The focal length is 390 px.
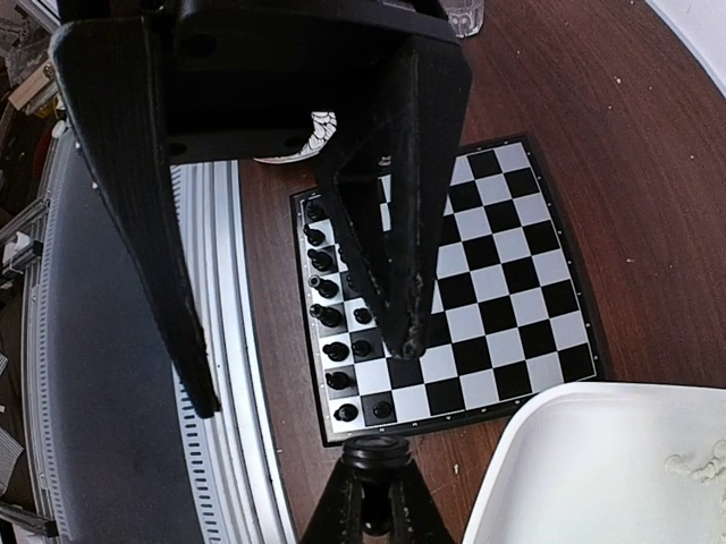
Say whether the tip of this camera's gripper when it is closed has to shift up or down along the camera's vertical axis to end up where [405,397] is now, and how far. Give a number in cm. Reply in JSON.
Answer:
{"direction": "down", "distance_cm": 6.4}

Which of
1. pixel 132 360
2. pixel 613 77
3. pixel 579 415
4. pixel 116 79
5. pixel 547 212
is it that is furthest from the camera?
pixel 132 360

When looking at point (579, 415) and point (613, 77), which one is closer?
point (579, 415)

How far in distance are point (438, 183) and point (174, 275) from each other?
0.061 m

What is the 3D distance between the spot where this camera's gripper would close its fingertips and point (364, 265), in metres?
0.059

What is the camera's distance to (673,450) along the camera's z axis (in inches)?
10.59

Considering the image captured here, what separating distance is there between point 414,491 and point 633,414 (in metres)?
0.343

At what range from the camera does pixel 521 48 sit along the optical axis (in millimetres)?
437

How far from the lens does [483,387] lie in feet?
1.076

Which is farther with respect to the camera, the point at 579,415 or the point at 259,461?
the point at 259,461

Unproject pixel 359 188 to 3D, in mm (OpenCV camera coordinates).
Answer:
(-3, -26, 123)

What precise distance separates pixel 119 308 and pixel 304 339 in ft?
1.002

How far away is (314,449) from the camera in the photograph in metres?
0.364

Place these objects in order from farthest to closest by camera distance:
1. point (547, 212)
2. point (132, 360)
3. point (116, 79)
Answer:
point (132, 360) → point (547, 212) → point (116, 79)

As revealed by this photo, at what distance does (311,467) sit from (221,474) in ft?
0.375

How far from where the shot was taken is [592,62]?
0.405 m

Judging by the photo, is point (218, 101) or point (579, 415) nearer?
point (218, 101)

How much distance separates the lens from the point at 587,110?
1.280 ft

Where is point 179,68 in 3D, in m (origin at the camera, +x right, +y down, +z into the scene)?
(-0.042, -0.044, 0.070)

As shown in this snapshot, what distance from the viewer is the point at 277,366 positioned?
39.9 centimetres

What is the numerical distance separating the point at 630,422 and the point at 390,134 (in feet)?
1.199

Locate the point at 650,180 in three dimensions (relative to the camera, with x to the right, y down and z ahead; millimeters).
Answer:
(319, -101, 348)

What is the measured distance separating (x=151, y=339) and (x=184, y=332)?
0.467 meters

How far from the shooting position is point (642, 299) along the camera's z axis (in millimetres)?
321

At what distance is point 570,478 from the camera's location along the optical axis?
29.4cm

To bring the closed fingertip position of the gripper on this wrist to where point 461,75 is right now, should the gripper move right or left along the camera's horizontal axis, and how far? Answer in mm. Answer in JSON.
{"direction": "right", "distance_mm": 22}

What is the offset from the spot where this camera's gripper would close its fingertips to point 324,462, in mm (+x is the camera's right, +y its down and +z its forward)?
(-46, 143, 266)
